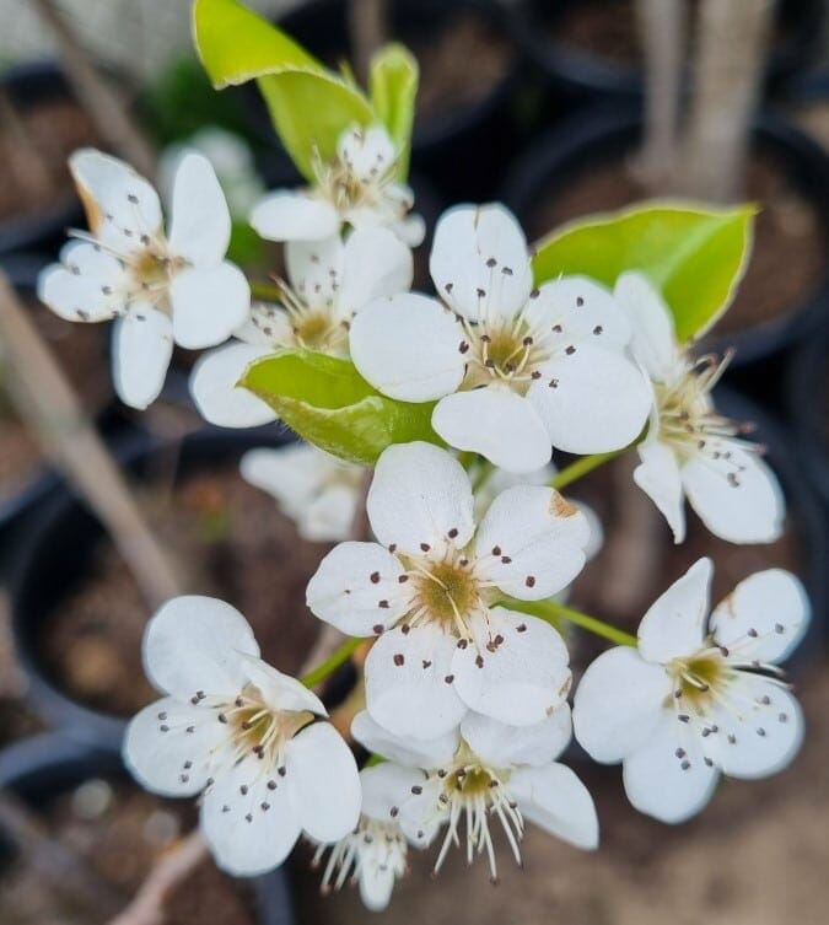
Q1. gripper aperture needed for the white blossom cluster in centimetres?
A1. 8.0

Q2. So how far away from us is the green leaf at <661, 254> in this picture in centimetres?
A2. 17.5

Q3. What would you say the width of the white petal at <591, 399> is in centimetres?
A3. 1.1

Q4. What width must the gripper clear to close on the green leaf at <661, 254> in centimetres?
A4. 1.5

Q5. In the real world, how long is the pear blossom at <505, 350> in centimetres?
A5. 2.8

